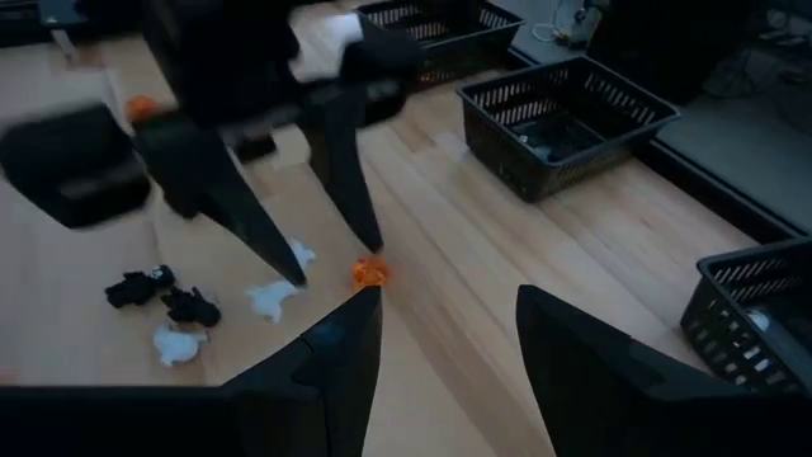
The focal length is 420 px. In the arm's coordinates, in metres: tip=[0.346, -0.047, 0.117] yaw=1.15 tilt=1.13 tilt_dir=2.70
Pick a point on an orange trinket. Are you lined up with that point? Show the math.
Orange trinket: at (369, 269)
Going straight down, the gripper lands at: (415, 450)
Gap right in the image ≈ -0.030 m
Gap up in the image ≈ 0.105 m
Image right, in the arm's axes = (cos(yaw), sin(yaw)) = (cos(1.15), sin(1.15)) = (0.408, 0.913)
Image up, in the arm's axes = (-sin(yaw), cos(yaw)) = (-0.913, 0.408)
Move = gap right · image right + gap up · image up = -0.030 · (0.408, 0.913) + 0.105 · (-0.913, 0.408) = (-0.108, 0.015) m
Goal = tip + move = (0.346, -0.047) + (-0.108, 0.015) = (0.238, -0.032) m
Distance to move = √((-0.108)² + 0.015²) = 0.109 m
Lined up (within 0.02 m)? 0.109 ≥ 0.02, so no
